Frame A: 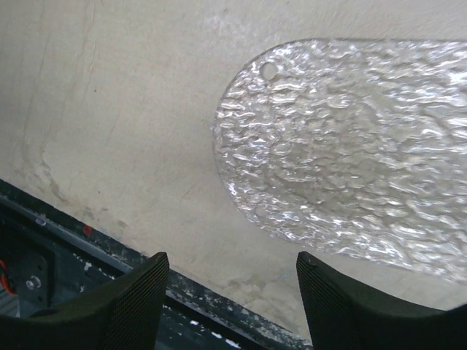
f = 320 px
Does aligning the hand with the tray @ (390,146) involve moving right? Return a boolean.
True
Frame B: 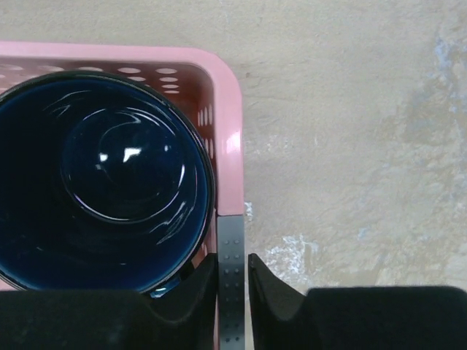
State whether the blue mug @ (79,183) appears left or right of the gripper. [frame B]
left
